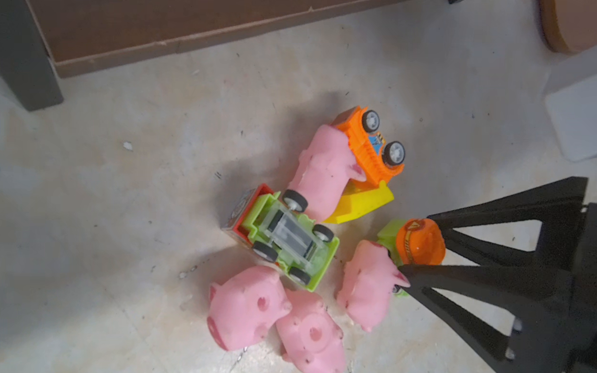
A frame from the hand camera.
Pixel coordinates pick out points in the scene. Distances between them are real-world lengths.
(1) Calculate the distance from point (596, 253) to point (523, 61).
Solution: Roughly 0.233 m.
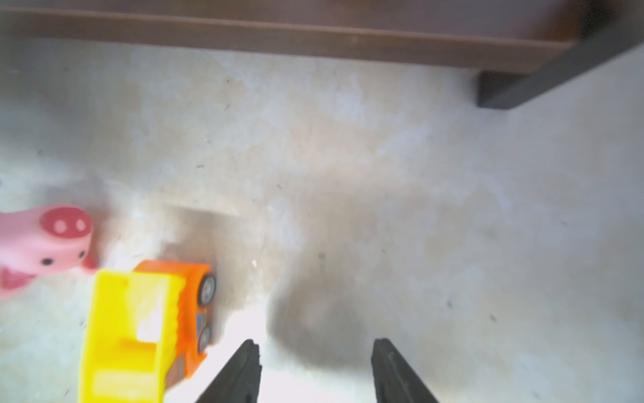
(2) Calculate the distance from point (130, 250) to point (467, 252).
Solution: Roughly 0.155 m.
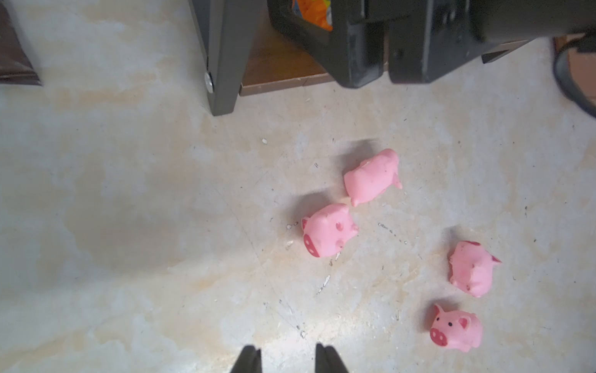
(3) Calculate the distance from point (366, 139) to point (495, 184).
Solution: Roughly 0.159 m.
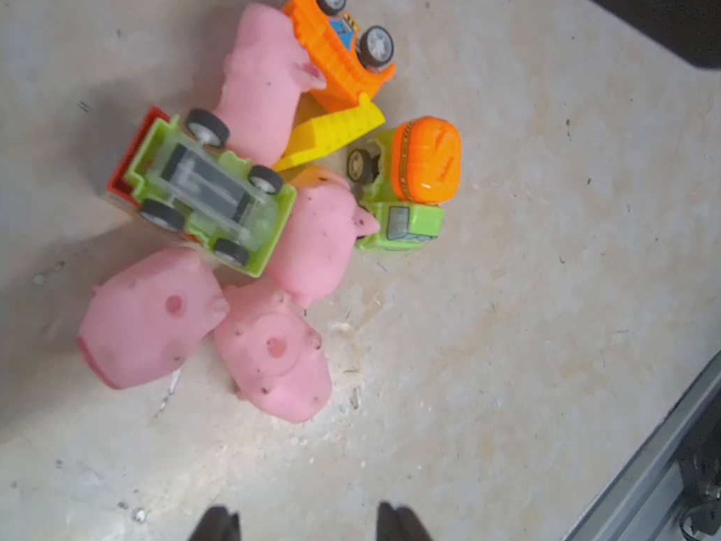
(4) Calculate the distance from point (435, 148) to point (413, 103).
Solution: Roughly 0.053 m.
